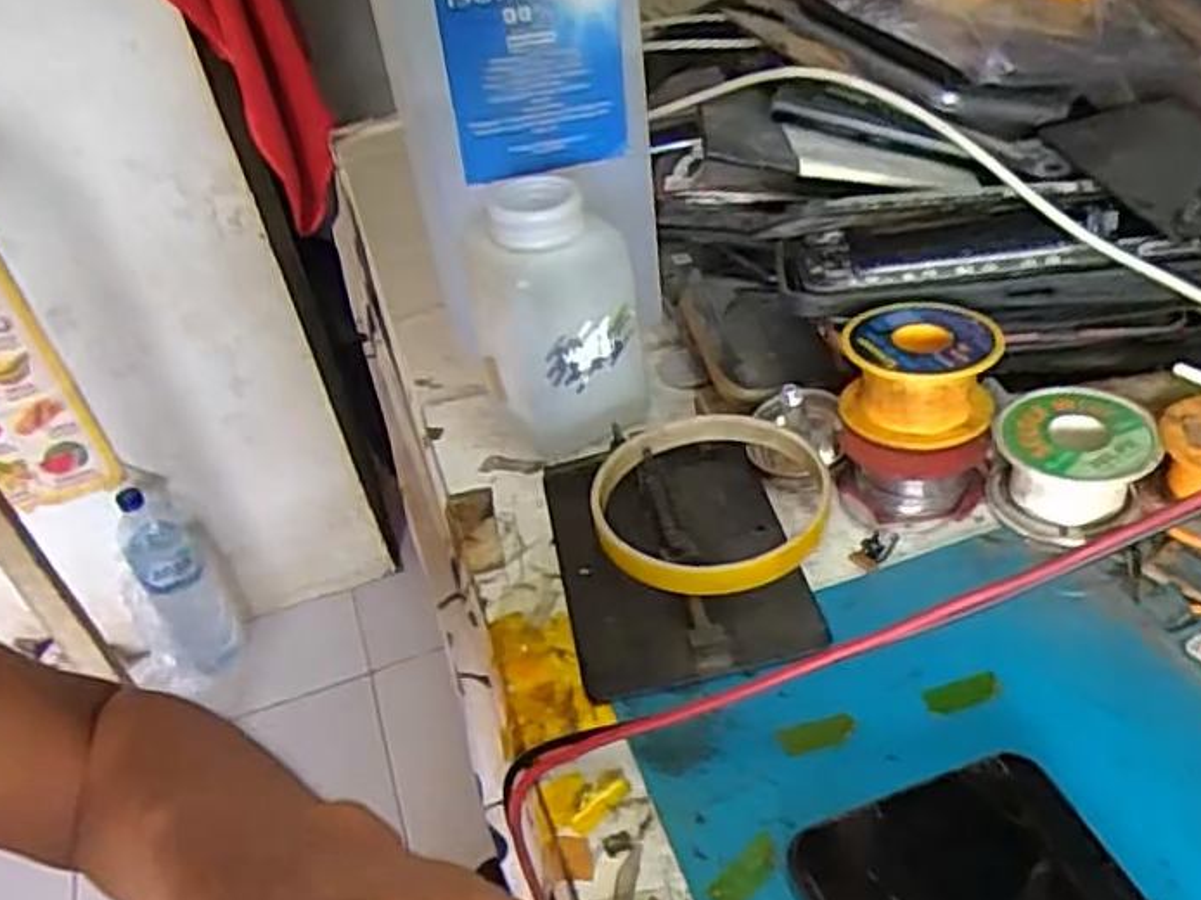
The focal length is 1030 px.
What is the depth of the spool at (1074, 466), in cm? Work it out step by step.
Edges: (992, 465), (1160, 465)
Real size ≈ 5.9 cm
Size in pixels = 1160 - 992 = 168 px
Depth = focal length · real size / size in pixels = 1030 · 5.9 / 168 = 36.2 cm
